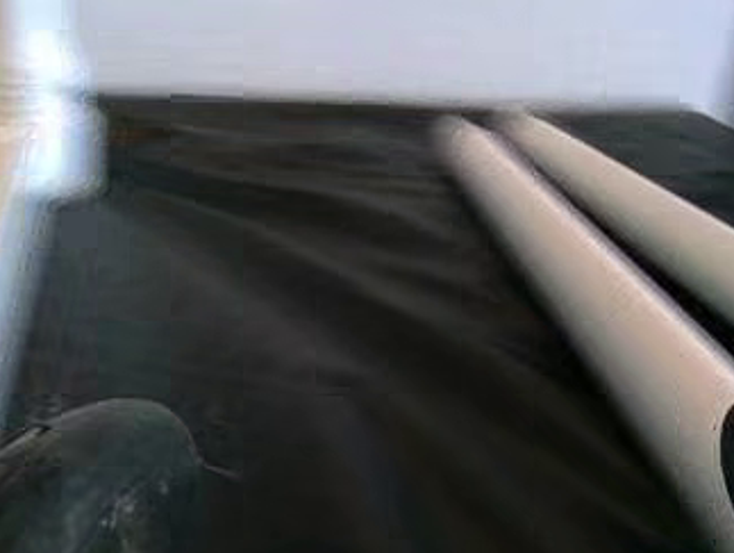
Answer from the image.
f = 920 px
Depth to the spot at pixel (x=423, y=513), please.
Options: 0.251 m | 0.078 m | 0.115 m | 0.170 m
0.251 m

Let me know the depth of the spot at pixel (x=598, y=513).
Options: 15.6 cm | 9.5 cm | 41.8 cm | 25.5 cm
25.5 cm

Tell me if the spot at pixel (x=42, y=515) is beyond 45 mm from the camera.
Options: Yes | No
Yes

